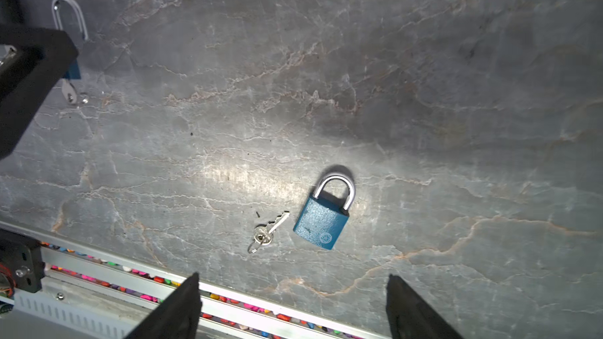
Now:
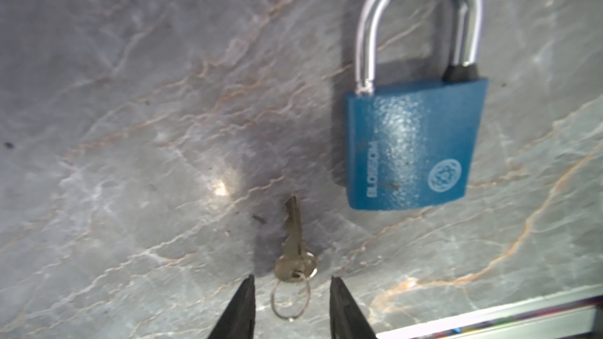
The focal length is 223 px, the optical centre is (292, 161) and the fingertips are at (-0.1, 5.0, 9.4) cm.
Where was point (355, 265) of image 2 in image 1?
[282, 258]
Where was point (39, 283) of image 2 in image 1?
[149, 181]
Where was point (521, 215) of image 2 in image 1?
[353, 276]
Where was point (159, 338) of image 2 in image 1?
[176, 239]
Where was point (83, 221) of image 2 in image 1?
[192, 172]
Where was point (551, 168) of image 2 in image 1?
[368, 262]
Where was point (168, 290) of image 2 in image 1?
[199, 220]
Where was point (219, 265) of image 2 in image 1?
[229, 223]
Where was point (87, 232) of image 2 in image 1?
[189, 176]
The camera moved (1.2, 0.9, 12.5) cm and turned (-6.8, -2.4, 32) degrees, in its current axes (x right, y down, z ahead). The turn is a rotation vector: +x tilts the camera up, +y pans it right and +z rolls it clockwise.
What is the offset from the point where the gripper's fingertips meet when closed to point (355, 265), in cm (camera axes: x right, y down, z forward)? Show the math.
In image 1: (282, 258)
Lens distortion: small, but non-square pixels can throw off triangulation
Estimated depth ≈ 10.1 cm
Right of the camera ≈ 2.8 cm
Down from the camera ≈ 4.4 cm
From the fingertips = (right, down, depth) − fingertips = (2.8, 4.4, 10.1) − (-0.1, 5.0, 9.4) = (2.9, -0.6, 0.7) cm
Is that point where the fingertips would close? maybe
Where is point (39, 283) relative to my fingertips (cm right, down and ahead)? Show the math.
In image 1: (149, 181)
Lens distortion: small
Corrected for the turn = (149, 181) rotated by (6.8, 2.4, -32) degrees = (188, 223)
Parallax in x = 188 − 39 = 149 px
Pixels from centre = 188 − 292 = -104 px
Depth = (focal length × move right − pixels from centre × move ahead) ÷ parallax = (223 × 1.2 − (-104) × 12.5) ÷ 149 = (267.6 − (-1300)) ÷ 149 = 1567.6 ÷ 149 = 10.5 cm
Right of the camera ≈ -11.9 cm
Down from the camera ≈ 5.4 cm
From the fingertips = (right, down, depth) − fingertips = (-11.9, 5.4, 10.5) − (-0.1, 5.0, 9.4) = (-11.8, 0.4, 1.1) cm
Is that point where the fingertips would close? no
